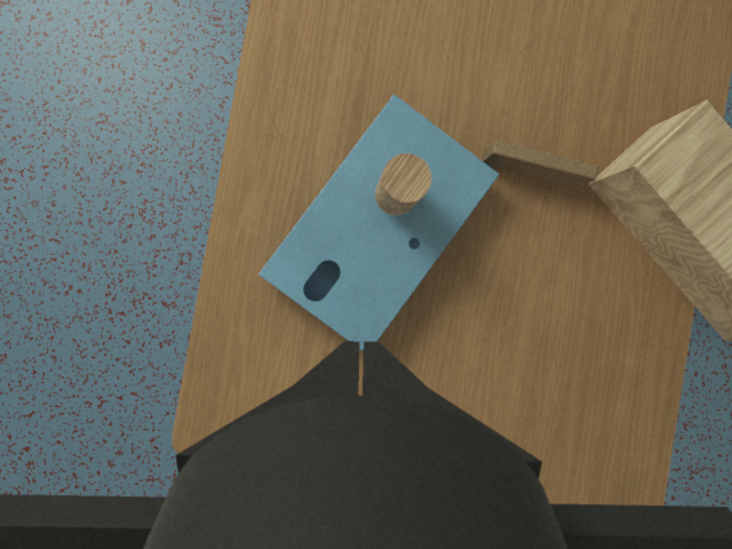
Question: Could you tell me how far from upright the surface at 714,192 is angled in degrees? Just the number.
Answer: 90

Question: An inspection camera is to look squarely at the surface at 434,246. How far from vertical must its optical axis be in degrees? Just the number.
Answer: 0

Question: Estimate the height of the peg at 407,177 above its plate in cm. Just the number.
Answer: 5

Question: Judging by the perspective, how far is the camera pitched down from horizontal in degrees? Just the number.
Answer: 87

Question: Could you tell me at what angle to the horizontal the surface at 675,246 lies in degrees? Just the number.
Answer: 90

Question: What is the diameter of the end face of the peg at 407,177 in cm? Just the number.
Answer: 2

